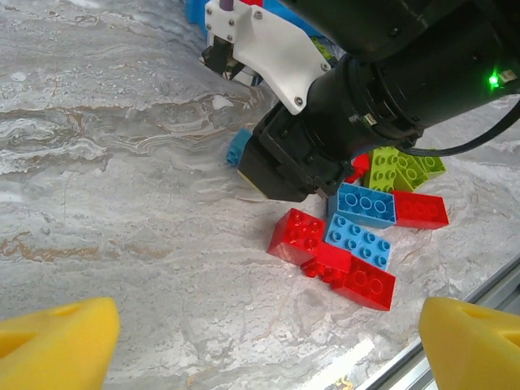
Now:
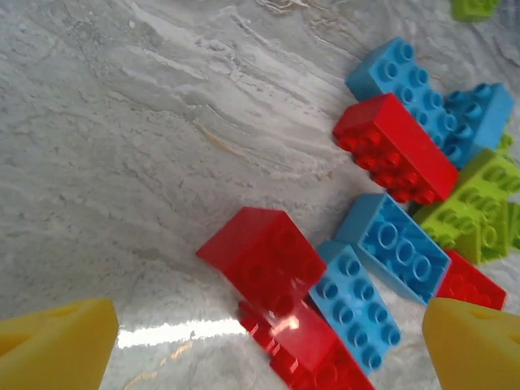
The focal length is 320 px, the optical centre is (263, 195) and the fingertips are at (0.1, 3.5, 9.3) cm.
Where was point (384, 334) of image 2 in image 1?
[379, 246]
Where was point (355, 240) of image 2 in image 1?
[336, 209]
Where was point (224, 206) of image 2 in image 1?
[268, 226]
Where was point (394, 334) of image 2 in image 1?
[385, 244]
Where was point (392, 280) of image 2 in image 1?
[367, 219]
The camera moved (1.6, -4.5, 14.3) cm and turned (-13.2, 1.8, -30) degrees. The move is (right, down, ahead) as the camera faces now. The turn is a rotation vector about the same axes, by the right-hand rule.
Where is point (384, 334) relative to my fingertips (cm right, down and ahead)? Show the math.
Same point in image 1: (379, 246)
Lens distortion: small
Without the rotation = (379, 246) rotated by (13.2, -1.8, 30) degrees = (344, 222)
Parallax in y = 222 - 334 = -112 px
Pixels from centre = 222 - 195 = 27 px
Depth = (focal length * move down - pixels from centre * move ahead) / parallax = (320 * (-4.5) - 27 * 14.3) / (-112) = (-1440 - 386.1) / (-112) = -1826.1 / (-112) = 16.3 cm
Right of the camera = (x - centre x) * depth / focal length = (384 - 263) * 16.3 / 320 = 6.2 cm
Down from the camera = (y - centre y) * depth / focal length = (334 - 195) * 16.3 / 320 = 7.1 cm
Offset = (right, down, depth) - fingertips = (6.2, 7.1, 16.3) - (0.1, 3.5, 9.3) = (6.1, 3.6, 7.0) cm
If I closed now, would that point be between the fingertips? no
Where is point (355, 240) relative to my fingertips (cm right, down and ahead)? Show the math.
Same point in image 1: (336, 209)
Lens distortion: small
Without the rotation = (336, 209) rotated by (13.2, -1.8, 30) degrees = (328, 170)
Parallax in y = 170 - 240 = -70 px
Pixels from centre = 170 - 195 = -25 px
Depth = (focal length * move down - pixels from centre * move ahead) / parallax = (320 * (-4.5) - (-25) * 14.3) / (-70) = (-1440 - (-357.5)) / (-70) = -1082.5 / (-70) = 15.5 cm
Right of the camera = (x - centre x) * depth / focal length = (355 - 263) * 15.5 / 320 = 4.5 cm
Down from the camera = (y - centre y) * depth / focal length = (240 - 195) * 15.5 / 320 = 2.2 cm
Offset = (right, down, depth) - fingertips = (4.5, 2.2, 15.5) - (0.1, 3.5, 9.3) = (4.4, -1.3, 6.2) cm
If I closed now, would that point be between the fingertips? no
